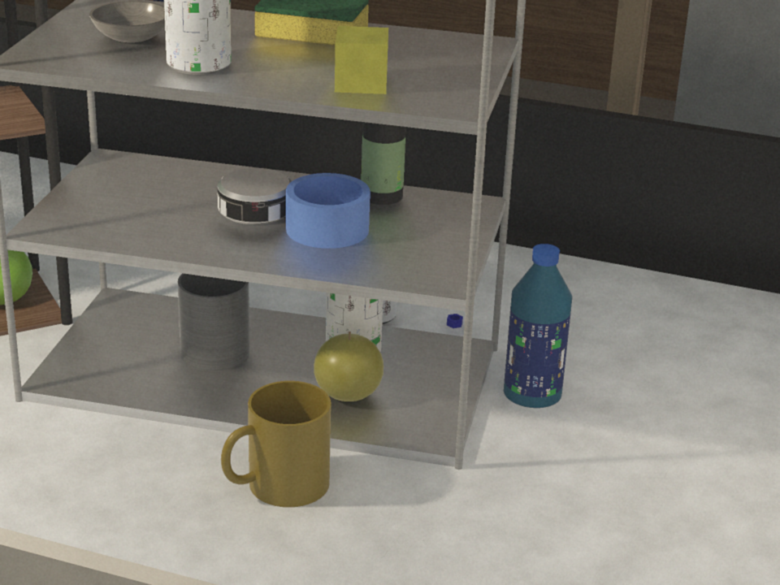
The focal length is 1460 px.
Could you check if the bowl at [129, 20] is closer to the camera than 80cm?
Nope
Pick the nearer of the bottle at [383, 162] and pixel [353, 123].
The bottle at [383, 162]
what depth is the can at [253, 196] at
~162cm
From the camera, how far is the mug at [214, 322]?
~170cm
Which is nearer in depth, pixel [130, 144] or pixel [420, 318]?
Pixel [420, 318]
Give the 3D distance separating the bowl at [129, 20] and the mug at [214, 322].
~35cm
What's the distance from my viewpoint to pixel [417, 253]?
~159cm
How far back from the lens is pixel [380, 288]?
~152cm
